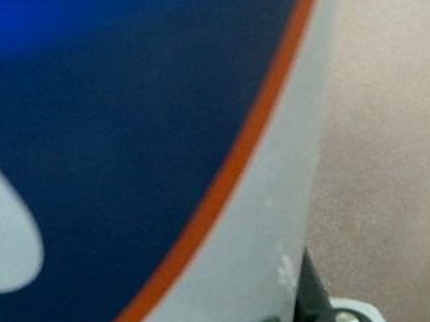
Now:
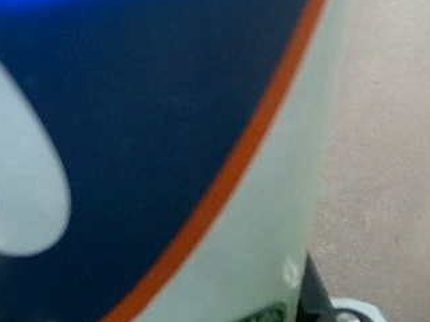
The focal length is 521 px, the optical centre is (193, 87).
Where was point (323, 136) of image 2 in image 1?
[314, 138]
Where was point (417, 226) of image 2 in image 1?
[406, 229]
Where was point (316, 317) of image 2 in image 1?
on the gripper
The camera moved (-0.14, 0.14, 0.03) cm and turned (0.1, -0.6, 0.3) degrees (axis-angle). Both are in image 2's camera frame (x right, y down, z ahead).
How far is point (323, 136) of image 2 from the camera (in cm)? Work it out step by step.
Match in image 1: (314, 138)
Lens distortion: small
Without the rotation = (314, 138) rotated by (-0.1, 0.6, -0.3) degrees = (320, 138)
Shift in x = 320 - 323 = -3 px, too small to triangulate
Depth ≈ 26.0 cm
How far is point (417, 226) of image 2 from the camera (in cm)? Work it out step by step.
Match in image 1: (406, 229)
Lens distortion: small
Without the rotation = (406, 229) rotated by (-0.1, 0.6, -0.3) degrees = (413, 229)
Shift in x = 413 - 417 = -4 px, too small to triangulate
Depth ≈ 22.7 cm
